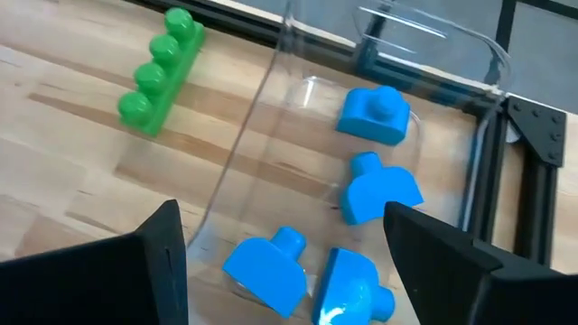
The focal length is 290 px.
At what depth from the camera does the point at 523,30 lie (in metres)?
1.438

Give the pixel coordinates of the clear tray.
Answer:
[424,37]

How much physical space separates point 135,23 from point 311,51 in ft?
0.641

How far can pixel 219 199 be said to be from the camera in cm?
27.5

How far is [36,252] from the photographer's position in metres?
0.260

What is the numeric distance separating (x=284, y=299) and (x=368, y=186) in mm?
113

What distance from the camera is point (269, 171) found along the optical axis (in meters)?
0.285

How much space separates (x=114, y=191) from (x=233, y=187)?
110mm

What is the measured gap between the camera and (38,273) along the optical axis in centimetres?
4.6

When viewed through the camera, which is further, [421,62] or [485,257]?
[421,62]

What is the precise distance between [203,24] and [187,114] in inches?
4.14

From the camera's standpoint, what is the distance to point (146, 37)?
0.315m

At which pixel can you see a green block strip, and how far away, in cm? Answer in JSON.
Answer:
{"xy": [161, 67], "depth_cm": 27.7}

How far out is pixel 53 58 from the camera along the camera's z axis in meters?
0.302

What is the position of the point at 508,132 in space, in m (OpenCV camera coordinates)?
(0.217, -0.031, 0.296)

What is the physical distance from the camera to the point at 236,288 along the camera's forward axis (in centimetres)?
25.6

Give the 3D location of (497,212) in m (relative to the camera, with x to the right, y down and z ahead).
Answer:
(0.200, 0.049, 0.289)

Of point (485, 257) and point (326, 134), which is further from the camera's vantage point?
point (326, 134)

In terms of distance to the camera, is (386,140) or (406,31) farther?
(386,140)
